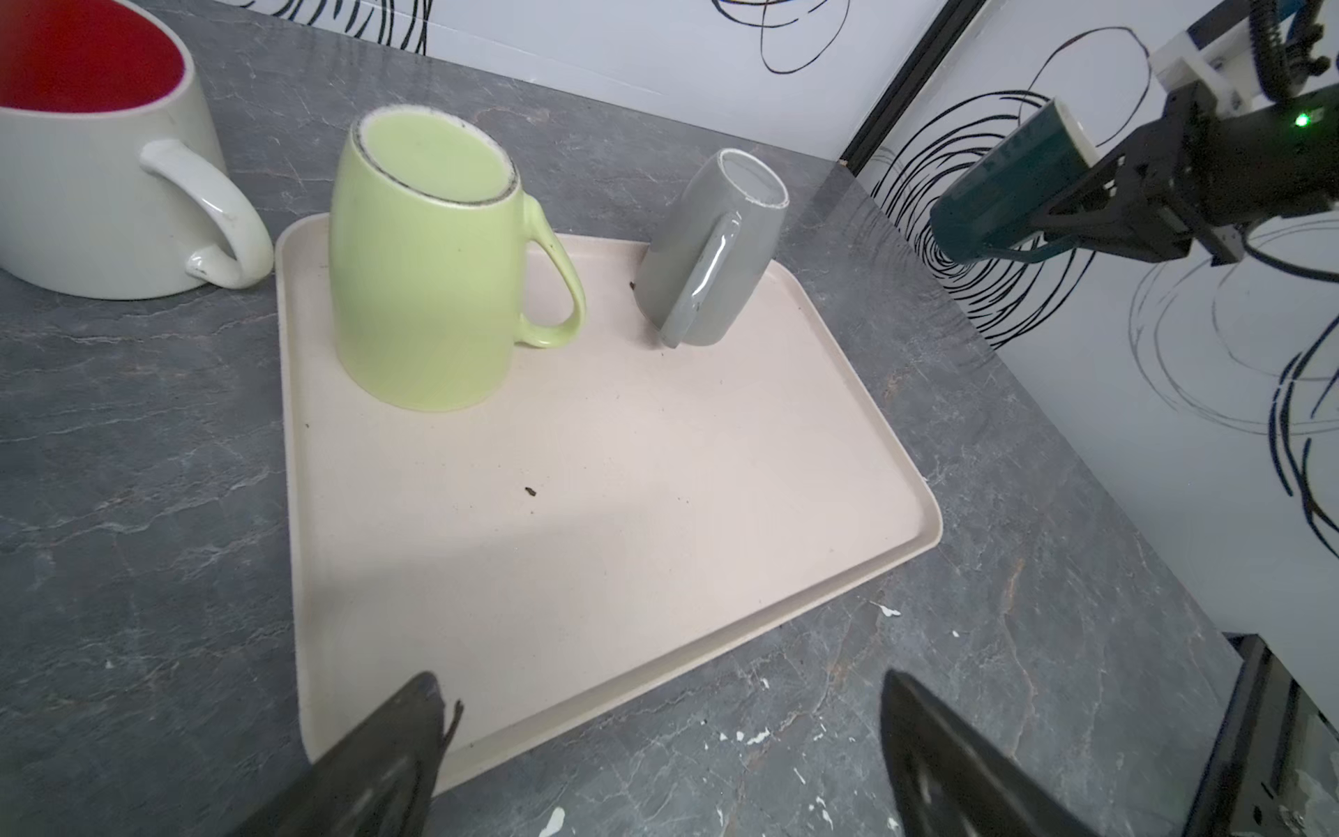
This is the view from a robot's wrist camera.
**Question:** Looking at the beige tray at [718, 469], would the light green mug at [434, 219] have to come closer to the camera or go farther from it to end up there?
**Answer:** Farther.

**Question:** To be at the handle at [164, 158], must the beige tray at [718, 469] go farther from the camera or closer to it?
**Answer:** Closer.

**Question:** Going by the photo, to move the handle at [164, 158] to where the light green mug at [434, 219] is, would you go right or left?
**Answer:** Right.

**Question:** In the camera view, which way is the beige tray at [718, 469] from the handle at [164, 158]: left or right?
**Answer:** Right.

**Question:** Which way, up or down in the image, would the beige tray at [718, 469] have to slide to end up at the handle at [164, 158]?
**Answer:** Up.

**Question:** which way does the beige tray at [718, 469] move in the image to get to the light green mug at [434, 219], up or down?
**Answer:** Up.

